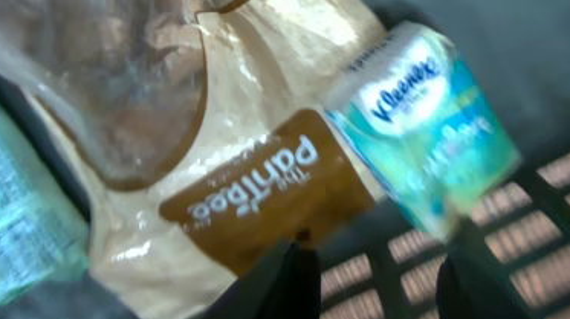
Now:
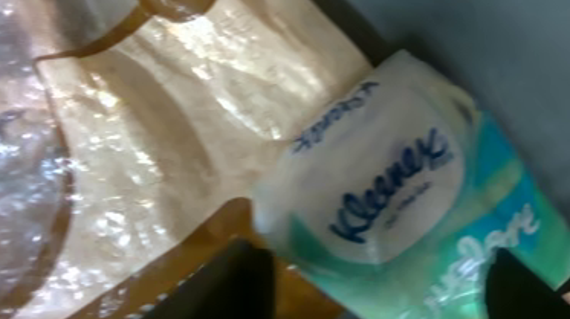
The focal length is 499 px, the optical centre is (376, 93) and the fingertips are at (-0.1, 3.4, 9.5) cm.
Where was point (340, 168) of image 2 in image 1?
[378, 77]
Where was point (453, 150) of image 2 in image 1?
[440, 69]
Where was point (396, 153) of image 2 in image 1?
[409, 68]
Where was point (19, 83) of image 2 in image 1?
[178, 28]
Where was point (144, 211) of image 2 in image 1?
[251, 112]
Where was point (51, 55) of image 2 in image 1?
[204, 10]
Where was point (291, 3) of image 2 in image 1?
out of view
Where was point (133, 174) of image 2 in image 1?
[245, 88]
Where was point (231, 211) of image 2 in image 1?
[299, 116]
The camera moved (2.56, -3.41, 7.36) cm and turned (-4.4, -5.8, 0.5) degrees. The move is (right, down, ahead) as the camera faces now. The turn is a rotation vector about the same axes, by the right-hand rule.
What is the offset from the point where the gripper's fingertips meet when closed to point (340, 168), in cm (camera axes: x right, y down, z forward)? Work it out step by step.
In image 1: (378, 77)
Lens distortion: small
Without the rotation = (378, 77) rotated by (4.4, 5.8, -0.5) degrees = (429, 38)
Shift in y = 38 - 168 = -130 px
Pixels from centre = 38 - 93 = -55 px
Depth = (focal length * move down - pixels from centre * move ahead) / shift = (499 * (-3.41) - (-55) * 7.36) / (-130) = (-1701.59 - (-404.8)) / (-130) = -1296.79 / (-130) = 10.0 cm
Right of the camera = (x - centre x) * depth / focal length = (340 - 376) * 10.0 / 499 = -0.7 cm
Down from the camera = (y - centre y) * depth / focal length = (168 - 93) * 10.0 / 499 = 1.5 cm
Offset = (right, down, depth) - fingertips = (-0.7, 1.5, 10.0) - (-0.1, 3.4, 9.5) = (-0.6, -1.9, 0.5) cm
Is that point where the fingertips would close? maybe
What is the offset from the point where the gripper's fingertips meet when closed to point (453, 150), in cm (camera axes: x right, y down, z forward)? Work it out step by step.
In image 1: (440, 69)
Lens distortion: small
Without the rotation = (440, 69) rotated by (4.4, 5.8, -0.5) degrees = (492, 29)
Shift in y = 29 - 150 = -121 px
Pixels from centre = 29 - 93 = -64 px
Depth = (focal length * move down - pixels from centre * move ahead) / shift = (499 * (-3.41) - (-64) * 7.36) / (-121) = (-1701.59 - (-471.04)) / (-121) = -1230.55 / (-121) = 10.2 cm
Right of the camera = (x - centre x) * depth / focal length = (453 - 376) * 10.2 / 499 = 1.6 cm
Down from the camera = (y - centre y) * depth / focal length = (150 - 93) * 10.2 / 499 = 1.2 cm
Offset = (right, down, depth) - fingertips = (1.6, 1.2, 10.2) - (-0.1, 3.4, 9.5) = (1.7, -2.2, 0.7) cm
Is that point where the fingertips would close? no
